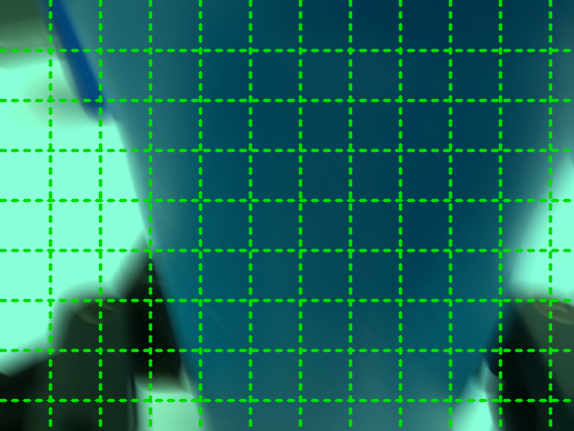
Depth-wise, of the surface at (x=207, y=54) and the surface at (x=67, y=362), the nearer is the surface at (x=207, y=54).
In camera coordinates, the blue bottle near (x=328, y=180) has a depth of 4 cm.
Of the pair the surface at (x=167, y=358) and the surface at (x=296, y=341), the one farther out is the surface at (x=167, y=358).
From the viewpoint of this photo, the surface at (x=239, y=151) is 4 cm away.
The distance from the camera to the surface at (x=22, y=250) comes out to 22 cm.
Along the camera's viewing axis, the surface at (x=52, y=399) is 5 cm out.
